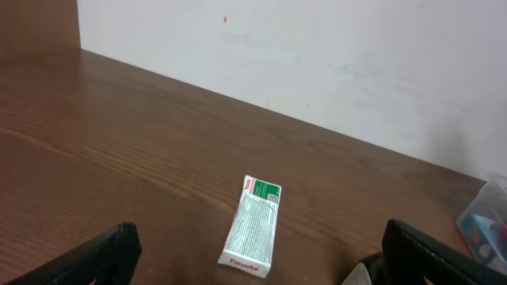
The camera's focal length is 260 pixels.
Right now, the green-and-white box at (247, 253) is 7 inches from the gripper tips.
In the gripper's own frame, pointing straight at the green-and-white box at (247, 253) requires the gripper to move down.
